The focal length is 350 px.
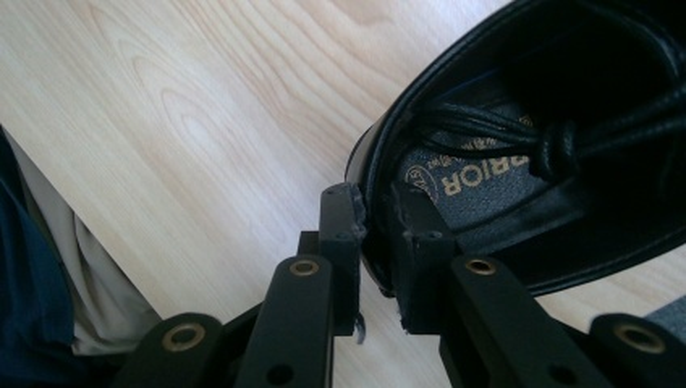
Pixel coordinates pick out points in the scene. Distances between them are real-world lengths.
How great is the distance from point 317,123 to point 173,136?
10.2 centimetres

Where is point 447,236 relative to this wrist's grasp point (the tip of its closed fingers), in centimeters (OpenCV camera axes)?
(1.4, 0.1, -3.5)

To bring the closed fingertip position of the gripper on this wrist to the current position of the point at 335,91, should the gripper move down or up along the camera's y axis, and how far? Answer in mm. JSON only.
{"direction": "up", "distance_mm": 66}

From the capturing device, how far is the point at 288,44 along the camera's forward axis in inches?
7.81

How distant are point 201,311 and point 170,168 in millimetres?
104

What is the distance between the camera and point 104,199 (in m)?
0.261

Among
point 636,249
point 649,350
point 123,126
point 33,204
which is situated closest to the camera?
point 649,350

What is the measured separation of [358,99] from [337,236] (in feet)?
0.424

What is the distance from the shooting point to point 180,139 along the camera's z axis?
0.231 m

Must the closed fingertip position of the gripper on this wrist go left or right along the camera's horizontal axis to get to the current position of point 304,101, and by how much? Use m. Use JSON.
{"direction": "left", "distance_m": 0.030}

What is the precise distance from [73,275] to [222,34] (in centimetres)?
23.9

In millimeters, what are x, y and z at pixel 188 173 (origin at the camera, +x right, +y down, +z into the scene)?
(-102, -14, 234)

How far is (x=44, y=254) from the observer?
292mm

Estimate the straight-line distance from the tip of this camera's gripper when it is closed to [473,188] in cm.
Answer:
8.6

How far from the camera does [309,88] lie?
20.0 centimetres

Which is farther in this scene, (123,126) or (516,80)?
(123,126)

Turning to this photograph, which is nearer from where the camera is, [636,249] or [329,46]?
[636,249]

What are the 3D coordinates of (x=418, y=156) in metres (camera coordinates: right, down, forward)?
(0.039, -0.020, 0.178)

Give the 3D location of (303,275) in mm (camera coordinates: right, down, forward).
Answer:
(-8, 17, 72)

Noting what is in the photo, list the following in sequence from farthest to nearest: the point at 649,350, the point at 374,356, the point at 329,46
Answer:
the point at 374,356, the point at 329,46, the point at 649,350

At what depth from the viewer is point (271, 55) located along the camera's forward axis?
203mm

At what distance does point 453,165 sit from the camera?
6.91 inches

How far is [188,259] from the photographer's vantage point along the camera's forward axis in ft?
0.812

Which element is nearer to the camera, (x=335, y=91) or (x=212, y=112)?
(x=335, y=91)

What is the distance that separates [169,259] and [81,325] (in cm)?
13.6

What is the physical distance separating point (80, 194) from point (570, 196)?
12.79 inches

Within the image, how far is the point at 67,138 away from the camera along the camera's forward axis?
0.260 m
